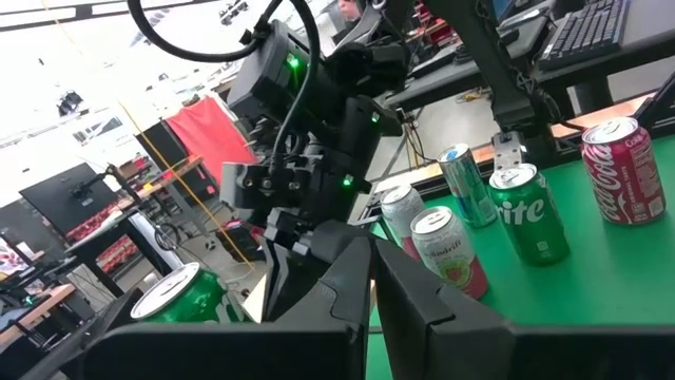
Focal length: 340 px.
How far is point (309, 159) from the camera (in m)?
0.273
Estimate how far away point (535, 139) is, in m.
0.610
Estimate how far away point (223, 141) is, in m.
5.358
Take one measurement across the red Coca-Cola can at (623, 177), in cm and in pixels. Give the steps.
Real span ≈ 13.0 cm
Edges: (609, 121), (635, 224)
Apparent span = √((635 - 609)² + (224 - 121)²) = 106 px
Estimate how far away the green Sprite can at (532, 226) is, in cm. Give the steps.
Real span ≈ 13.1 cm
Edges: (511, 167), (546, 264)
Apparent span = √((546 - 511)² + (264 - 167)²) = 103 px
Distance from the camera = focal length · real span / apparent span = 340 · 13.1 / 103 = 43.2 cm
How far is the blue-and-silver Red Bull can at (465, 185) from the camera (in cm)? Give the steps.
Real span ≈ 13.9 cm
Edges: (449, 148), (483, 226)
Apparent span = √((483 - 449)² + (226 - 148)²) = 85 px
Distance from the camera = focal length · real span / apparent span = 340 · 13.9 / 85 = 55.6 cm
